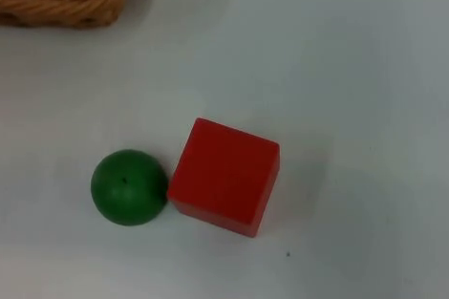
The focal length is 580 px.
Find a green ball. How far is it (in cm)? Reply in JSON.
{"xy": [129, 184], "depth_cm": 32.5}
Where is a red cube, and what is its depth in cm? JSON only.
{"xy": [224, 177], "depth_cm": 31.7}
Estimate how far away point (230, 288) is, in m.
0.351
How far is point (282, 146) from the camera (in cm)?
37.4
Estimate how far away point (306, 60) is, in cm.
38.9
